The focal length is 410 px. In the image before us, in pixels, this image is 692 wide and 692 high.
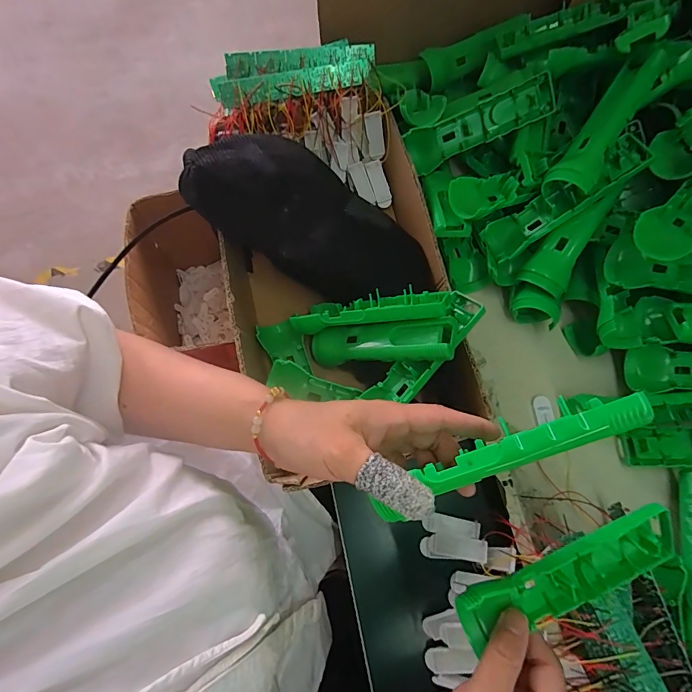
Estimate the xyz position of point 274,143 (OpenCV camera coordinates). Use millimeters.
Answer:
(-76, -217, 437)

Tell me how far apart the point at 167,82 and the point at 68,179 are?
1.527 feet

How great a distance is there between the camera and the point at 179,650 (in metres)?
0.198

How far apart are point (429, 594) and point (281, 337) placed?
0.359 meters

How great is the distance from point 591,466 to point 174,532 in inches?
17.32

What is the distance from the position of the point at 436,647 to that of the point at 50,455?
1.297ft

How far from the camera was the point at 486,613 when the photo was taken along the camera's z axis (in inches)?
10.63

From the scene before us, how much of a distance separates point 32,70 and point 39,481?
154.7 cm

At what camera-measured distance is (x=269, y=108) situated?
45.8 centimetres

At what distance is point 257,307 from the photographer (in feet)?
1.653

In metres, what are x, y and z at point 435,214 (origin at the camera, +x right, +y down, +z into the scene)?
(0.097, -0.143, 0.444)

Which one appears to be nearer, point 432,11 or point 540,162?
point 540,162

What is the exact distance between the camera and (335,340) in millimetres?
442

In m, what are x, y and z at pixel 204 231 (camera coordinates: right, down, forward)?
(-0.331, -0.268, 0.955)

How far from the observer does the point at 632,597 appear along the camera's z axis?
1.153 ft

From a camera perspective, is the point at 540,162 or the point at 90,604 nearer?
the point at 90,604

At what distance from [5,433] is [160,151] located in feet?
4.400

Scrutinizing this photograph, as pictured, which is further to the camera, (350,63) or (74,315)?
(350,63)

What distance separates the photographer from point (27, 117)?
1.175m

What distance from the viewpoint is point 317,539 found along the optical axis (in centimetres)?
47.1

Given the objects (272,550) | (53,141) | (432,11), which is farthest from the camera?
(53,141)

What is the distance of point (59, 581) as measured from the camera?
164 millimetres

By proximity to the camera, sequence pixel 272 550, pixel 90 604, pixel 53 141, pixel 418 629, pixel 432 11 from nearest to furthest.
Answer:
pixel 90 604
pixel 272 550
pixel 418 629
pixel 432 11
pixel 53 141
